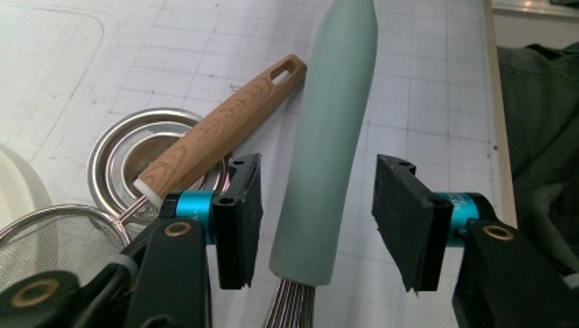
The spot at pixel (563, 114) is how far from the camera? Looks like 26.4 cm.
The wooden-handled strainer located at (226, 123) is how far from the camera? Looks like 15.8 cm.
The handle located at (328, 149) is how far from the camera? Looks like 9.0 cm.
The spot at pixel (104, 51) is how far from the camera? Looks like 21.4 cm.
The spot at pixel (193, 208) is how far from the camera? Looks like 8.1 cm.
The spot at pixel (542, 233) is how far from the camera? Looks like 22.5 cm.
